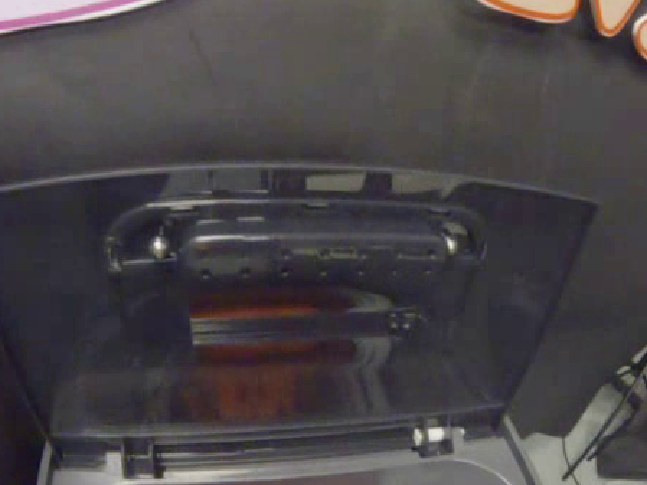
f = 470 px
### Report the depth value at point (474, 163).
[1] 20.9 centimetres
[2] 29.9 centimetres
2

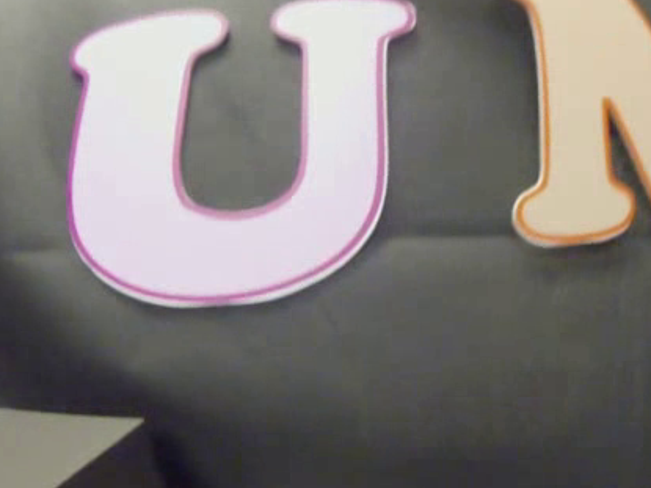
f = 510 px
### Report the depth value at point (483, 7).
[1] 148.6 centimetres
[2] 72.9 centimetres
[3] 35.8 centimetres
3

